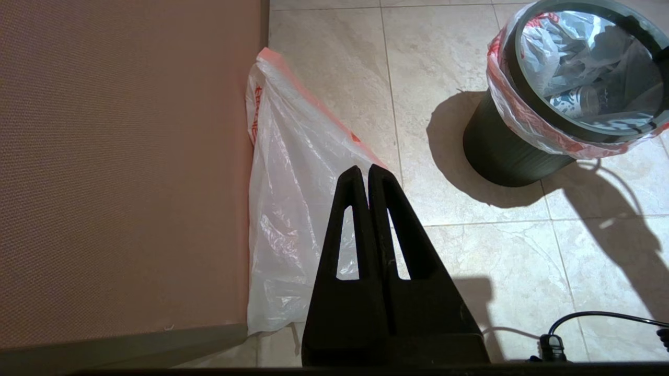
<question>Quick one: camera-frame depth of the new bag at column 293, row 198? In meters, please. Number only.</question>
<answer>0.520</answer>
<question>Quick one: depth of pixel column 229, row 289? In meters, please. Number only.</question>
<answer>0.419</answer>
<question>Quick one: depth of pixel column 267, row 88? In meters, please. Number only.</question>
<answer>0.515</answer>
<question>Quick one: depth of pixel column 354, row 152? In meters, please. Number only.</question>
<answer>0.631</answer>
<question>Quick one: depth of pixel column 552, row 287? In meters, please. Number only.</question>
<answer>0.671</answer>
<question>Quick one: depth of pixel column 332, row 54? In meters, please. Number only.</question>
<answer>0.848</answer>
